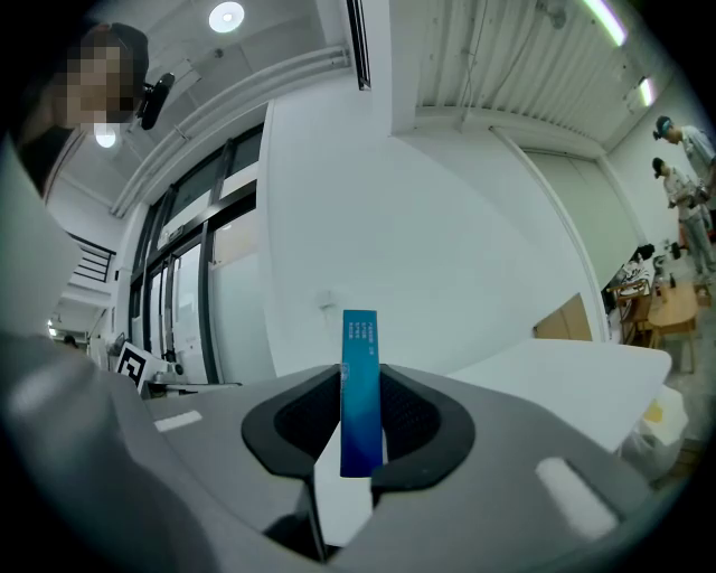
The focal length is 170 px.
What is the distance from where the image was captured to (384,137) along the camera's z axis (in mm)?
1148

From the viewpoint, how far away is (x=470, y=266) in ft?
2.741

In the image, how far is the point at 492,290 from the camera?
79.2 cm

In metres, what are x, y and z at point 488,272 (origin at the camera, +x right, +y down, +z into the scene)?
(0.724, -0.062, 0.817)

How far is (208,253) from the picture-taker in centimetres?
145.0

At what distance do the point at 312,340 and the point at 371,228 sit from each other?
0.696 m

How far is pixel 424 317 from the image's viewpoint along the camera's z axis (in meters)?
0.803

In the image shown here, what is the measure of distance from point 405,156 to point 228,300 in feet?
6.304

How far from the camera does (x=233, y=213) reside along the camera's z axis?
61.52 inches

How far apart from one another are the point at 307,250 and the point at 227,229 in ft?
4.477

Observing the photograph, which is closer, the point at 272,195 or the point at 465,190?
the point at 465,190

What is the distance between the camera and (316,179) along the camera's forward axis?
108.9cm

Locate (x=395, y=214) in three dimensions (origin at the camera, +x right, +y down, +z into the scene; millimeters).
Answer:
(214, -412, 954)

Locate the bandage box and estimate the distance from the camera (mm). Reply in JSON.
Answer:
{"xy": [359, 348], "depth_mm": 103}

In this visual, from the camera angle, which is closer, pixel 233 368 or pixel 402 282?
pixel 402 282

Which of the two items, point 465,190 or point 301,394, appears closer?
point 301,394

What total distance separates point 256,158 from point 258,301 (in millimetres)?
2188

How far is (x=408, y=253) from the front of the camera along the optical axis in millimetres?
888
